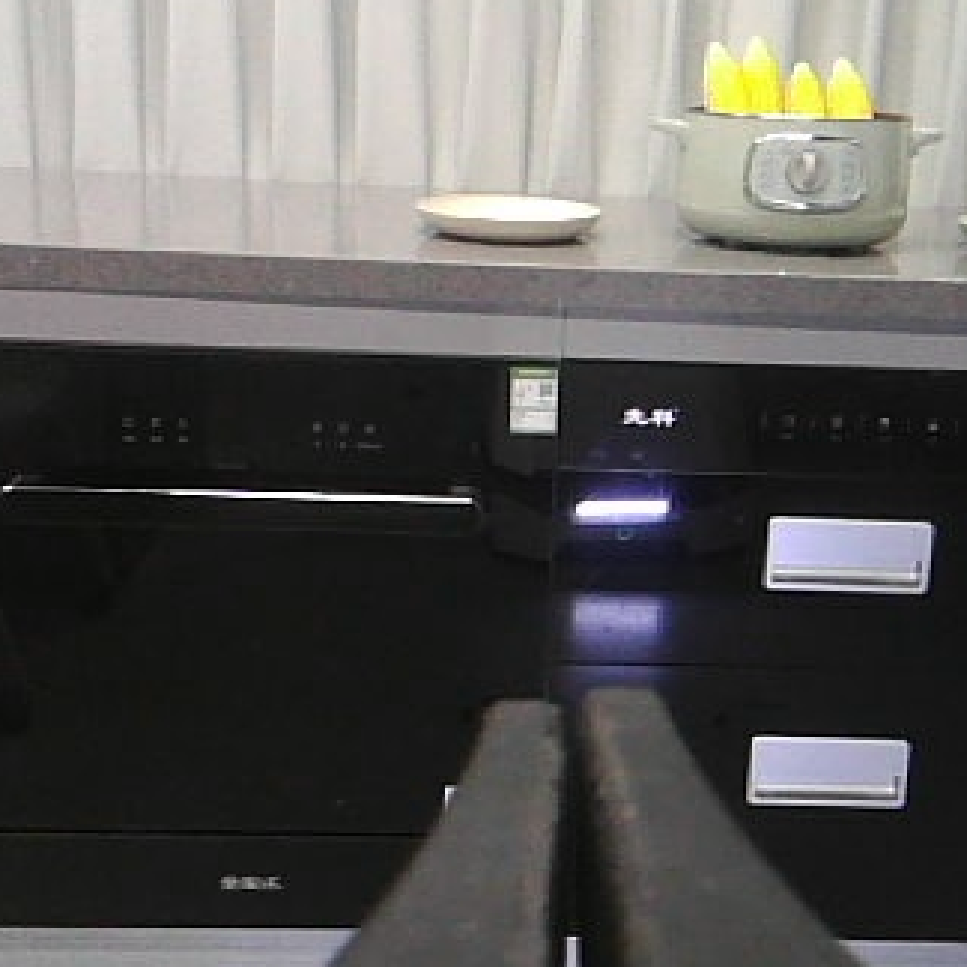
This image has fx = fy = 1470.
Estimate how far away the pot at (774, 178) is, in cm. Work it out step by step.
Real size ≈ 22.9 cm
Opposite edges: (680, 176), (907, 182)
Size in pixels = √((907 − 680)² + (182 − 176)²) = 227 px
Depth = focal length × real size / size in pixels = 1470 × 22.9 / 227 = 148.3 cm
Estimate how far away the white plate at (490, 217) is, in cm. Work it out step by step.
Real size ≈ 17.9 cm
Opposite edges: (422, 217), (598, 217)
Size in pixels = 598 − 422 = 176 px
Depth = focal length × real size / size in pixels = 1470 × 17.9 / 176 = 149.5 cm
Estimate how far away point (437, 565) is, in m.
1.44
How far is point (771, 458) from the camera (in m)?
1.43
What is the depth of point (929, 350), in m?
1.40
